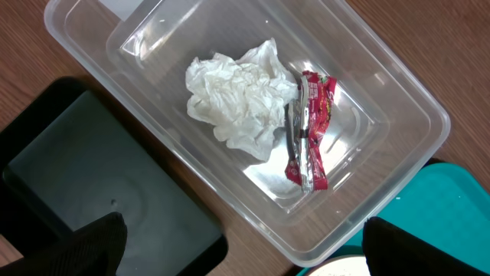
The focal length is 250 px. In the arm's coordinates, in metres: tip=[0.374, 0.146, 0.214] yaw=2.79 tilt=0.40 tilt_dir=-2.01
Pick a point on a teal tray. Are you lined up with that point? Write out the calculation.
Teal tray: at (438, 209)
Where the gripper would land: (239, 155)
Error right in the image ≈ 0.262 m
Error up in the image ≈ -0.071 m
Image right, in the arm's axes = (cos(yaw), sin(yaw)) = (cos(2.79), sin(2.79)) = (-0.939, 0.344)
Image up, in the arm's axes = (-sin(yaw), cos(yaw)) = (-0.344, -0.939)
Move = error right * image right + error up * image up = 0.262 * (-0.939, 0.344) + (-0.071) * (-0.344, -0.939) = (-0.222, 0.157) m
Goal = tip + move = (0.374, 0.146) + (-0.222, 0.157) = (0.152, 0.303) m
Length of the move = sqrt((-0.222)^2 + 0.157^2) = 0.272 m
Lined up (within 0.02 m)? 0.272 >= 0.02, so no
